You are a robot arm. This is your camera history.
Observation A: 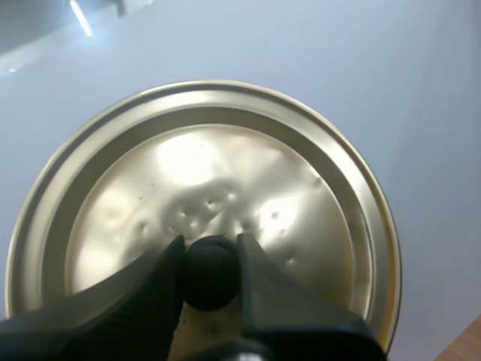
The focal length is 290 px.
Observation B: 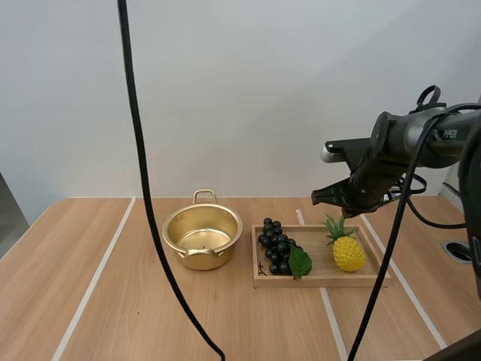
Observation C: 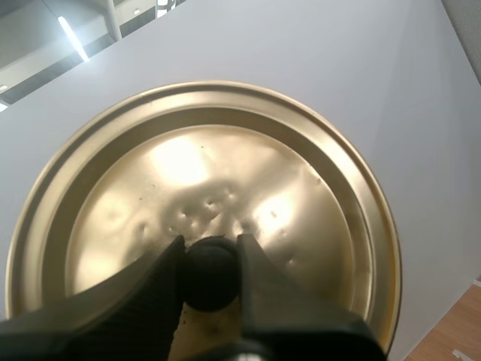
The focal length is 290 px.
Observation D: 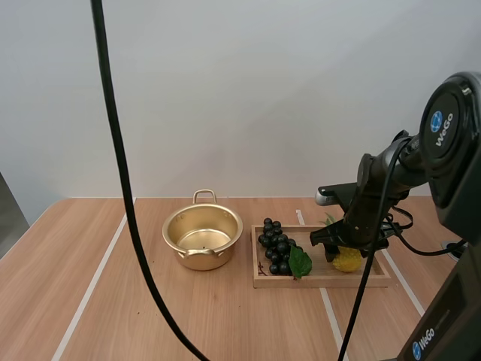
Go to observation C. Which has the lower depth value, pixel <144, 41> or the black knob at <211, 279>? The black knob at <211, 279>.
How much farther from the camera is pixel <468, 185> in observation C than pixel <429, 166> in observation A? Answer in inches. 4 inches.
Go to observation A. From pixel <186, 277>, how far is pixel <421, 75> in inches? 22 inches.
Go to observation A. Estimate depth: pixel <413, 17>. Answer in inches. 20 inches.
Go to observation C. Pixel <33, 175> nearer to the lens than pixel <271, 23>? Yes.
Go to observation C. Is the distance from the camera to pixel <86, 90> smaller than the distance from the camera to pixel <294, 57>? Yes.
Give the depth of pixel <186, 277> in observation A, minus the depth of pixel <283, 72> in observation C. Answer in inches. -14 inches.
